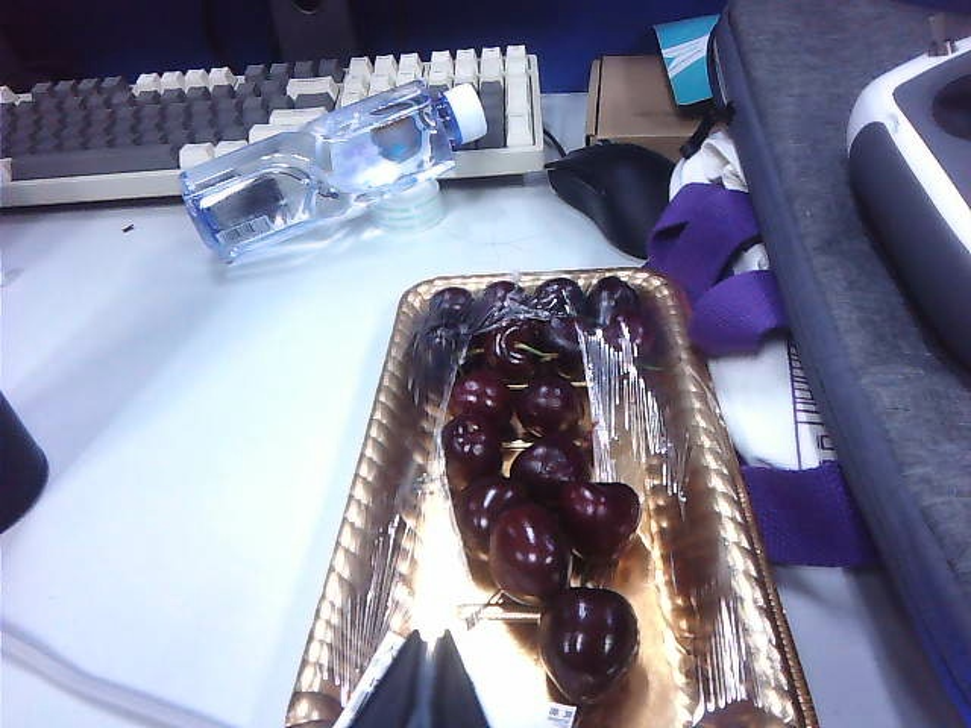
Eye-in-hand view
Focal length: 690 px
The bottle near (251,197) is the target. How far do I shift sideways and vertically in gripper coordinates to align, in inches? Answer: 5.5 in left, then 1.9 in down.
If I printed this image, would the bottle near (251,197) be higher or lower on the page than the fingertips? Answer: Higher.
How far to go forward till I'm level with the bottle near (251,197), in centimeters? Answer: 32.9 cm.
